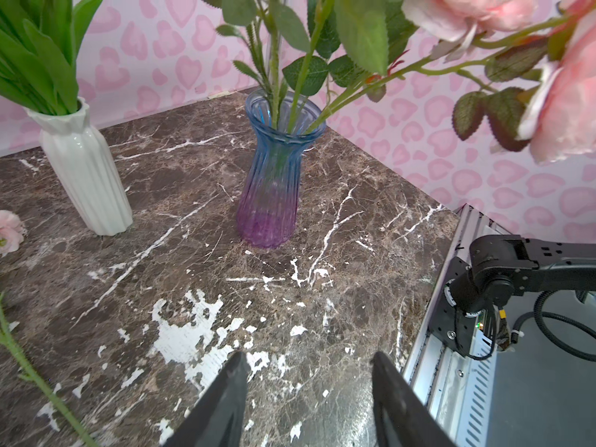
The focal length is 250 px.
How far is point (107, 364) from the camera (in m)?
0.294
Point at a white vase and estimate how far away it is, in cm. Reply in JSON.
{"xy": [75, 146], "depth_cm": 27.9}
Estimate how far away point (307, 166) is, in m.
0.618
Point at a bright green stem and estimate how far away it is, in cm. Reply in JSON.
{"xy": [12, 346], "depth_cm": 27.2}
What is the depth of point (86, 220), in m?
0.358
